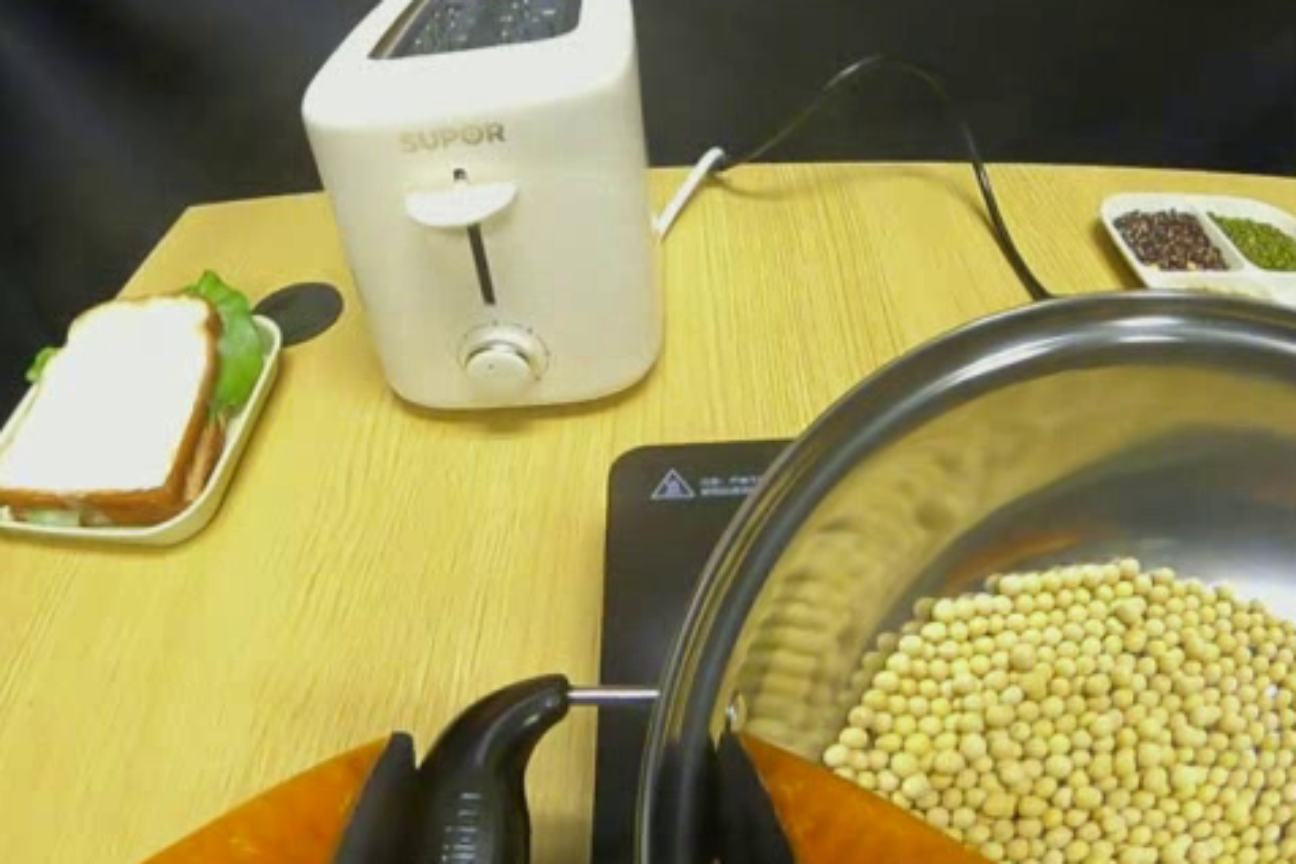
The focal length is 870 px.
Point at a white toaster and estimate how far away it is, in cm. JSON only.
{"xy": [471, 96], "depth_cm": 25.8}
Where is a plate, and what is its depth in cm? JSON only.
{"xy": [120, 536], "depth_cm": 30.0}
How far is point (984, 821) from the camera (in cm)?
15.5
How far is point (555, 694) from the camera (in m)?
0.135
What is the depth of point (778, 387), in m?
0.363
